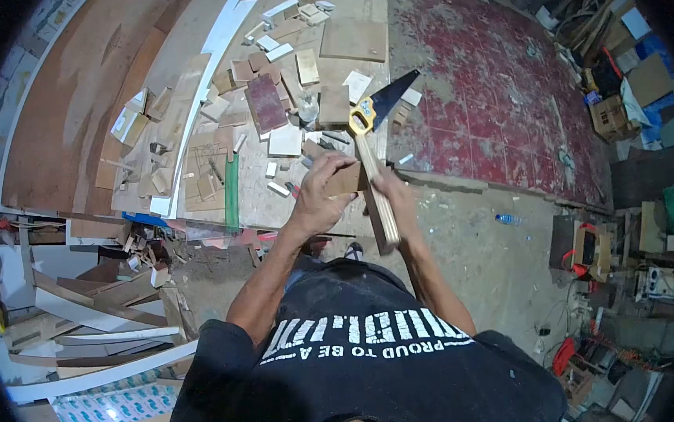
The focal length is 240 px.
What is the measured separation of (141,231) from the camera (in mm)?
1241

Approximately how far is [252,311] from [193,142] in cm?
70.2

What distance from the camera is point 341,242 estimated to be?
1.459 m

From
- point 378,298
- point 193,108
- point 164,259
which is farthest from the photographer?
point 164,259

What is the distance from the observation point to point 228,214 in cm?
72.6

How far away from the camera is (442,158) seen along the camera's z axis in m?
1.363

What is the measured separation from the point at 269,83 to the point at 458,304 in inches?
32.74

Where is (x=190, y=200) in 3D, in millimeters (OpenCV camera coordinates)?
(-506, -41, 724)

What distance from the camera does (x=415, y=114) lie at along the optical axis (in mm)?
1384

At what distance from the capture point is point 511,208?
1.448 m

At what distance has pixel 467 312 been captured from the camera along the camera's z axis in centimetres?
35.6

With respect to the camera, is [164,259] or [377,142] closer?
[377,142]

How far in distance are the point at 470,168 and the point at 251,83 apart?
1.324 metres

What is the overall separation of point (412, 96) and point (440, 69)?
37.7 cm

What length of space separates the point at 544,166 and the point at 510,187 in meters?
0.482

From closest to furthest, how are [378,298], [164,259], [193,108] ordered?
[378,298] < [193,108] < [164,259]

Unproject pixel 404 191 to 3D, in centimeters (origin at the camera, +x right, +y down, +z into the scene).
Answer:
(10.6, -3.1, 36.9)

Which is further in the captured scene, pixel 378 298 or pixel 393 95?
pixel 393 95

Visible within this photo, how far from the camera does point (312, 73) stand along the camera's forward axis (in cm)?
75.9

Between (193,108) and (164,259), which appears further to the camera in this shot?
(164,259)

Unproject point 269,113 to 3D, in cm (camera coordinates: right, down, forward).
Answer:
(-21.9, -31.8, 72.5)

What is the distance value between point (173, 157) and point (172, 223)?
10.49 inches

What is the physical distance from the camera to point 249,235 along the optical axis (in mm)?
912
